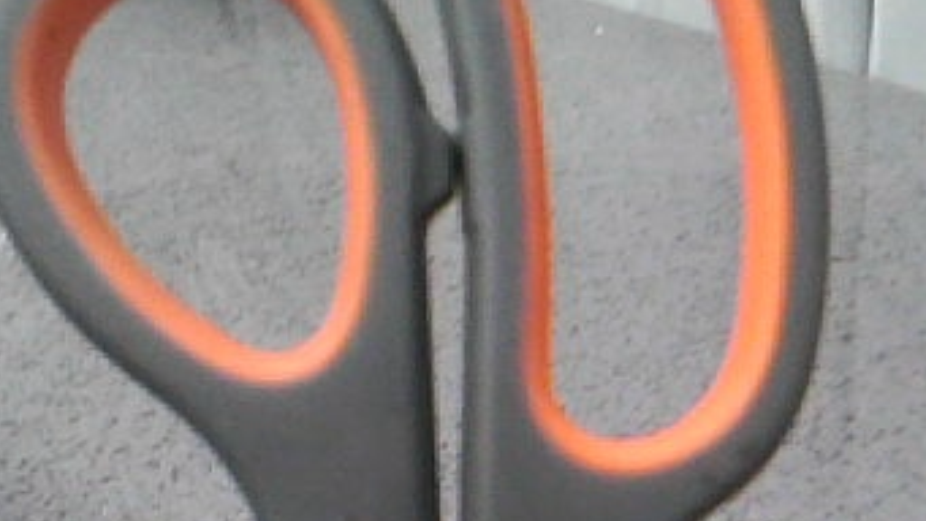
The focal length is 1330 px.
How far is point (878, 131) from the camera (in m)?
0.52
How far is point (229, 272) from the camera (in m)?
0.48
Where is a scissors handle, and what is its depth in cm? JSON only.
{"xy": [574, 508], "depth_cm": 12.4}
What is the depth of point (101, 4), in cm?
11.9
